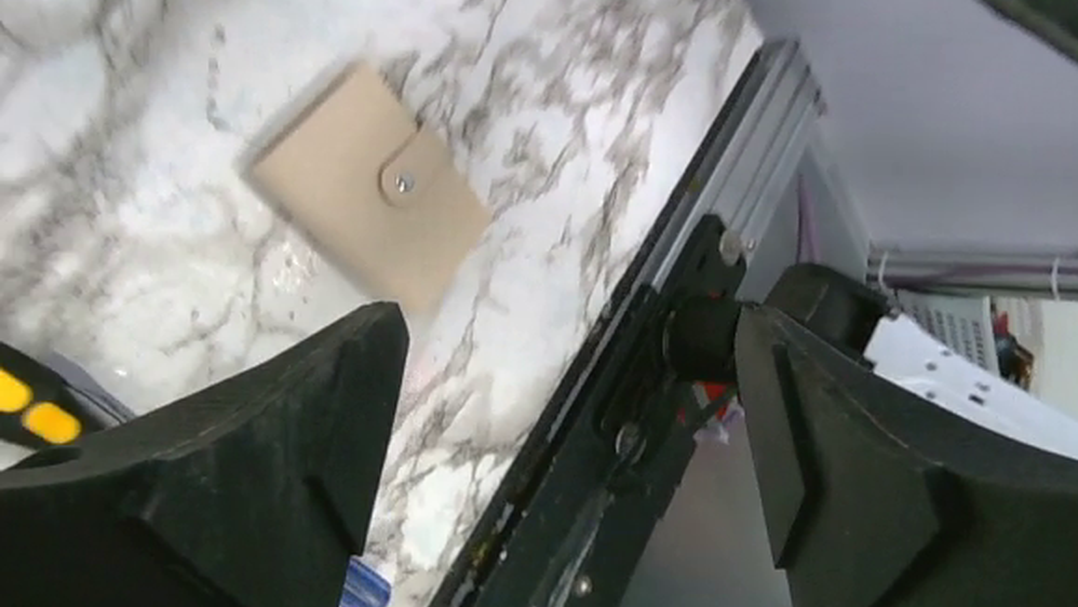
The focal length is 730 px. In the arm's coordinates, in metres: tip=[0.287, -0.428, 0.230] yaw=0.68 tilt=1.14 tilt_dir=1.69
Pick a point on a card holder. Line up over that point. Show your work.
Card holder: at (369, 183)
Where the gripper would land: (168, 278)
Offset right in the picture ~ 0.082 m
Offset up in the picture ~ 0.043 m
Picture right, in the arm's axes = (cos(yaw), sin(yaw)) = (cos(0.68), sin(0.68)) = (0.778, 0.629)
Picture up, in the arm's axes = (-sin(yaw), cos(yaw)) = (-0.629, 0.778)
Move = offset right * picture right + offset up * picture up = 0.082 * (0.778, 0.629) + 0.043 * (-0.629, 0.778) = (0.037, 0.085) m
Goal = tip + move = (0.287, -0.428) + (0.037, 0.085) = (0.324, -0.343) m
Length of the move = sqrt(0.037**2 + 0.085**2) = 0.093 m
Already lined up (within 0.02 m)? 0.093 >= 0.02, so no
